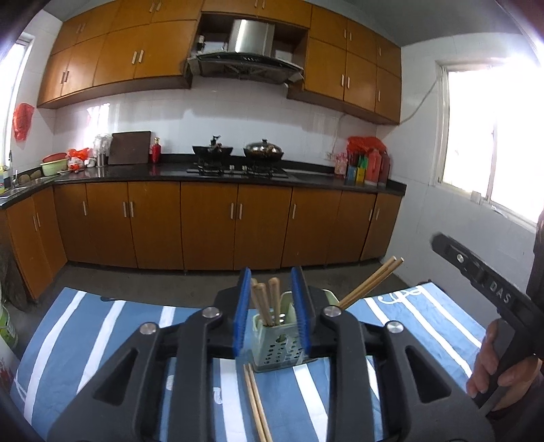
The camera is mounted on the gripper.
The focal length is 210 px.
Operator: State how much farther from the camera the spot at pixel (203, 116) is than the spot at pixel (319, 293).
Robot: 1.50 m
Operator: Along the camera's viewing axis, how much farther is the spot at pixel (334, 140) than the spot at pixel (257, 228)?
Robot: 0.49 m
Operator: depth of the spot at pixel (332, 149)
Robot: 2.00 m
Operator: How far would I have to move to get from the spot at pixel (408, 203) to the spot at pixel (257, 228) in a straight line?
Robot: 1.44 m
